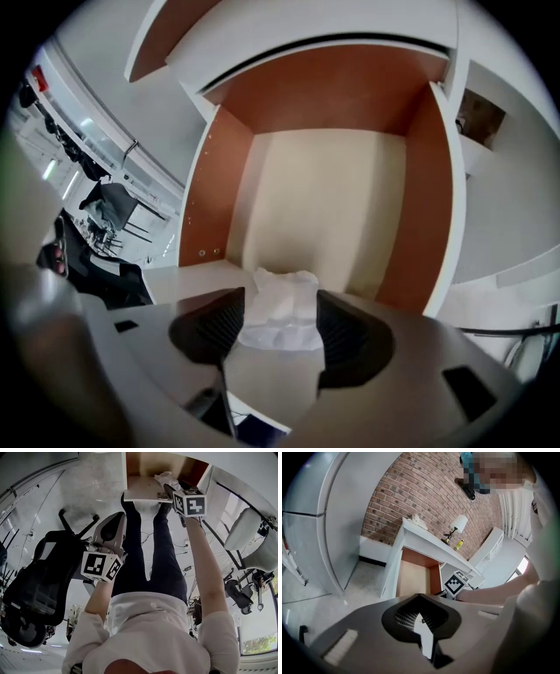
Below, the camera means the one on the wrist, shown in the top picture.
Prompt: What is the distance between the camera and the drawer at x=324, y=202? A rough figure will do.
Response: 18cm

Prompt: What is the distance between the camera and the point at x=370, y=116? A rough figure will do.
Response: 13cm

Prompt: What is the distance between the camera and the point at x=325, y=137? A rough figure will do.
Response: 18cm

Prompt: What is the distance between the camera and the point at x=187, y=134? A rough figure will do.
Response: 42cm

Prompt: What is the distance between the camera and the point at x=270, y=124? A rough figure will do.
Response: 20cm

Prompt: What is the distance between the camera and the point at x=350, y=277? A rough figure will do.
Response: 16cm

